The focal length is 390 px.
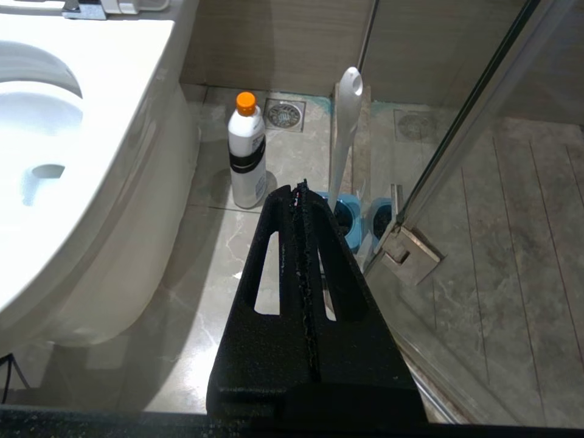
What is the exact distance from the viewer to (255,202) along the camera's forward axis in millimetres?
814

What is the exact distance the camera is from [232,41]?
0.87 meters

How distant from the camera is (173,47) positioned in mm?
482

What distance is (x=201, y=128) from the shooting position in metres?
0.93

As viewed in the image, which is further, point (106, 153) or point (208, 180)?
point (208, 180)

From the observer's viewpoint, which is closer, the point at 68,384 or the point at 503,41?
the point at 503,41

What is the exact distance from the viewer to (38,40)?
457mm

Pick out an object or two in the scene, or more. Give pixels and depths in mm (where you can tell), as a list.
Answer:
- glass shower door (449, 152)
- cleaner bottle (246, 155): 681 mm

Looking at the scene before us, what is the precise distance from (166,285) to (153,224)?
0.13 meters

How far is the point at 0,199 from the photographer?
21.17 inches

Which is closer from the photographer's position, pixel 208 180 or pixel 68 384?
pixel 68 384

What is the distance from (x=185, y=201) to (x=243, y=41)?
38.5 centimetres

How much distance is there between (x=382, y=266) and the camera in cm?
52.2

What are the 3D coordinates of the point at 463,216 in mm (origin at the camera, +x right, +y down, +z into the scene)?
(153, -3, 367)

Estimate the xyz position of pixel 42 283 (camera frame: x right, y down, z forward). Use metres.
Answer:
(-0.223, 0.057, 0.327)

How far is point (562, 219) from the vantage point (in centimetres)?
30.2

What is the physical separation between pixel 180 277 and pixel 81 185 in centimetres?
40.4

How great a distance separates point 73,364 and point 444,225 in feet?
2.13
